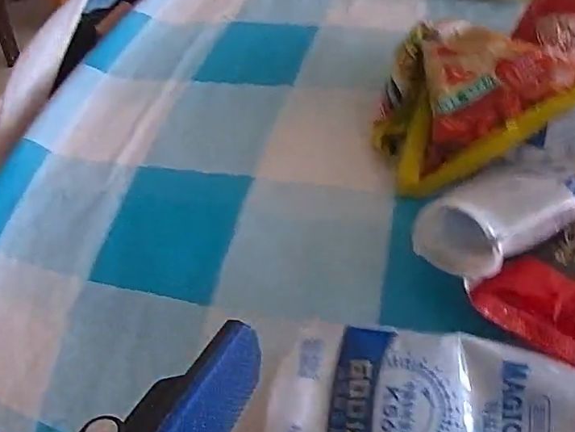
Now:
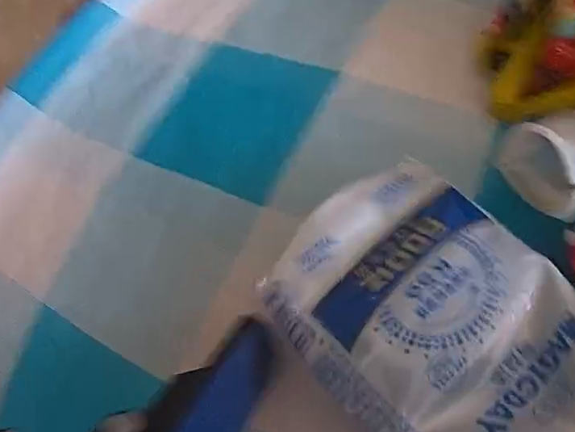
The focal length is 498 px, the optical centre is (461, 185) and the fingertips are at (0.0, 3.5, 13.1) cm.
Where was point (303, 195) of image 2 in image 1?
[242, 290]
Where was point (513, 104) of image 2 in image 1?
[417, 184]
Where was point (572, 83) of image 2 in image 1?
[464, 151]
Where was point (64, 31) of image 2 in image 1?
[3, 173]
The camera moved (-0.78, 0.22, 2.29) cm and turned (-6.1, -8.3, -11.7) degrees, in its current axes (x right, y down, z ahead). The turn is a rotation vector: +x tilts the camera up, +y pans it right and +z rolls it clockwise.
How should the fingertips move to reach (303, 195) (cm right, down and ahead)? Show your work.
Same point in image 1: (242, 290)
Lens distortion: too large to triangulate
Depth ≈ 14.0 cm
Right of the camera ≈ -4.6 cm
Down from the camera ≈ 0.3 cm
From the fingertips = (right, down, depth) − fingertips = (-4.6, 0.3, 14.0) − (0.0, 3.5, 13.1) = (-4.6, -3.2, 0.9) cm
Would the fingertips close on that exact spot? no
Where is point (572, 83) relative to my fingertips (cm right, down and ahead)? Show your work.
Same point in image 1: (464, 151)
Lens distortion: too large to triangulate
Depth ≈ 15.0 cm
Right of the camera ≈ 3.5 cm
Down from the camera ≈ -3.2 cm
From the fingertips = (right, down, depth) − fingertips = (3.5, -3.2, 15.0) − (0.0, 3.5, 13.1) = (3.5, -6.7, 1.9) cm
Would the fingertips close on that exact spot? no
